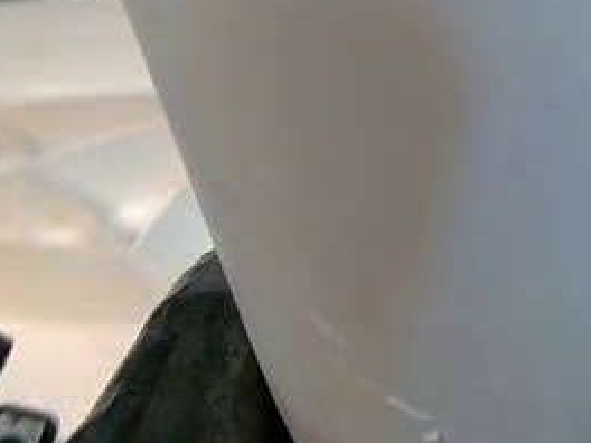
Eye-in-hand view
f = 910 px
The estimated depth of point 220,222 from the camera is 6 centimetres.
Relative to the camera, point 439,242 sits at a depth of 6 centimetres.
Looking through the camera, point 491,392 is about 6 centimetres away.
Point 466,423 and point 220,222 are 2 centimetres apart.
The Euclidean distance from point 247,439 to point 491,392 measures 2 centimetres.
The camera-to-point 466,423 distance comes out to 6 centimetres.
